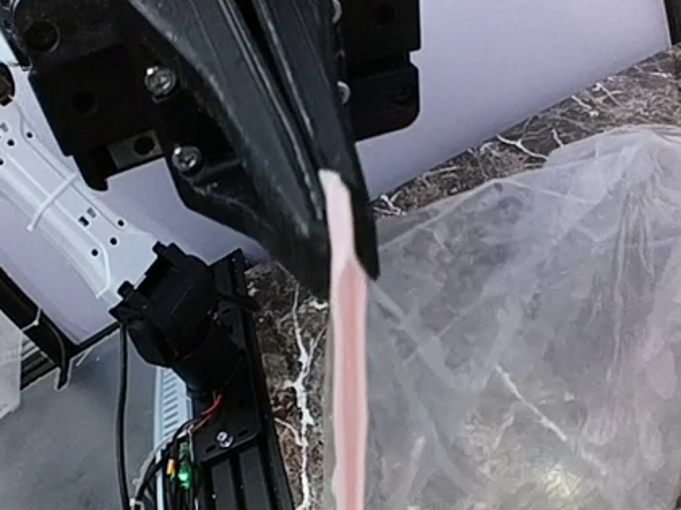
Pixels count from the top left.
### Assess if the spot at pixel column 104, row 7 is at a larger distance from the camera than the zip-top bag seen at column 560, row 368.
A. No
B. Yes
A

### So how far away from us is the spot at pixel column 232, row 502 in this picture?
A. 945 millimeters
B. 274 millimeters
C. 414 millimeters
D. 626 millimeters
C

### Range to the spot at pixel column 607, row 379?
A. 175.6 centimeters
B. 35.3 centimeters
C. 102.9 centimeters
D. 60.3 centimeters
B

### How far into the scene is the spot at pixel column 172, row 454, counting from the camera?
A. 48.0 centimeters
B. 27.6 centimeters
A

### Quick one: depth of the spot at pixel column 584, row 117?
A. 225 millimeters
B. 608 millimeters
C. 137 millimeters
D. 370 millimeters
B

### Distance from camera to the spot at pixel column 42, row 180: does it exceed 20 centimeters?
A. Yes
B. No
A

